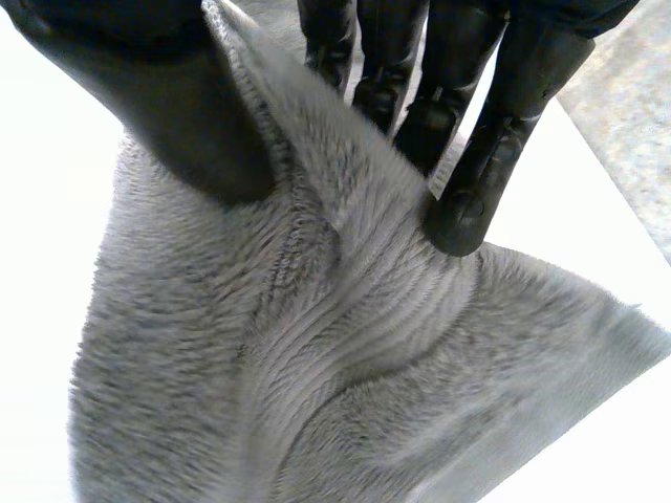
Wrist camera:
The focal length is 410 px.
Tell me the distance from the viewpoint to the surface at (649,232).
Roughly 57.9 centimetres.
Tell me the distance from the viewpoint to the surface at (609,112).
Roughly 59.0 centimetres.
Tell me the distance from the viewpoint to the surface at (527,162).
Roughly 52.5 centimetres.
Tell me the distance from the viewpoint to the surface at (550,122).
Roughly 59.8 centimetres.
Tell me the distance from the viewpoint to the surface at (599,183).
Roughly 58.2 centimetres.
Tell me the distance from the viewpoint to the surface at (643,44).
Roughly 54.5 centimetres.
